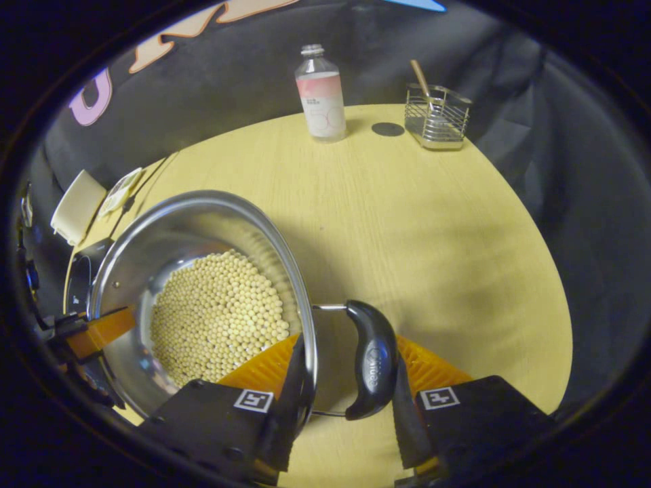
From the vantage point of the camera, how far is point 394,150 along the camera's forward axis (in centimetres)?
29.2

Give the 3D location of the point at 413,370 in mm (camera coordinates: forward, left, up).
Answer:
(85, -43, -71)

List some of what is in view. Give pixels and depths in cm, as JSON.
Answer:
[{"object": "bottle", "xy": [321, 95], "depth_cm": 23.7}]

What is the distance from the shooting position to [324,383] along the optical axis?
150 mm

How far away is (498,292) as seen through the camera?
0.538 ft

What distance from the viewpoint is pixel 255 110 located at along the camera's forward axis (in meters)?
0.383

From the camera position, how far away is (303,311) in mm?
114

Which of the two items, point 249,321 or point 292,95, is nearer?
point 249,321

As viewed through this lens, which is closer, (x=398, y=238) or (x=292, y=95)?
(x=398, y=238)

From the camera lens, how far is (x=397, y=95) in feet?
1.210

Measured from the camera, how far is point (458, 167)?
10.20 inches

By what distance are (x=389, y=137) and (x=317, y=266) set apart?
271mm

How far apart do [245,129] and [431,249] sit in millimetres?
465

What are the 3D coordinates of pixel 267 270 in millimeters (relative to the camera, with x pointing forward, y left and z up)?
(198, 55, -27)

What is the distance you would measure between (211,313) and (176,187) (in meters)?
0.300

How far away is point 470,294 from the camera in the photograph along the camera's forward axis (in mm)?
171

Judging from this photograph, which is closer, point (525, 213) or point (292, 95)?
point (525, 213)

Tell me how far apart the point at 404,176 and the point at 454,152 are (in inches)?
4.90
